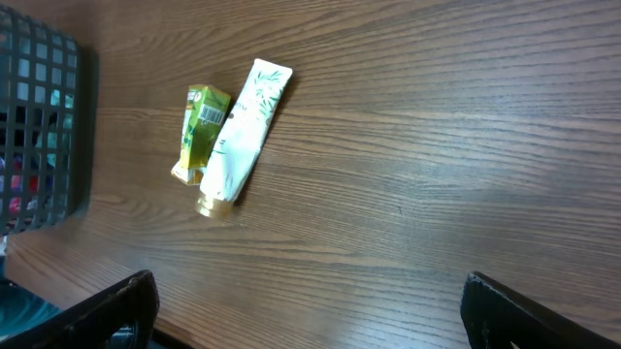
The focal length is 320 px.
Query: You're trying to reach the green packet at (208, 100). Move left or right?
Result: Left, judging by the image.
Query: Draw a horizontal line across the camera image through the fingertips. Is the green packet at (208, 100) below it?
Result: No.
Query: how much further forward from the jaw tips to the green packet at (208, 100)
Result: About 34.0 centimetres, forward only.
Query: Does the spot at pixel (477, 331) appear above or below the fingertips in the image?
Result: In the image, the spot at pixel (477, 331) is below the fingertips.
